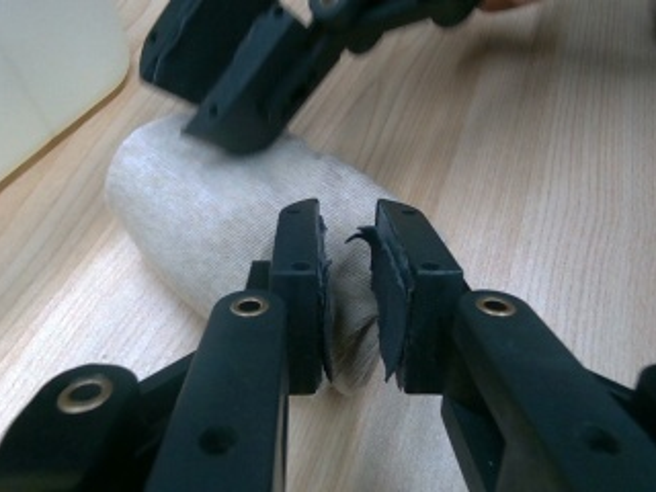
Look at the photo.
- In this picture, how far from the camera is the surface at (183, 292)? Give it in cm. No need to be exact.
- 10 centimetres
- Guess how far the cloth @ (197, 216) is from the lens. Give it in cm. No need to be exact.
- 10 centimetres
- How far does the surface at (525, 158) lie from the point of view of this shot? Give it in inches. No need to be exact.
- 6 inches
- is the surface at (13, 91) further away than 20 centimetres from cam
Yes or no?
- no
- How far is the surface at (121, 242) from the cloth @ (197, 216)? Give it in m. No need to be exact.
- 0.06 metres
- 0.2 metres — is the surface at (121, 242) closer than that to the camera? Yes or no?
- yes
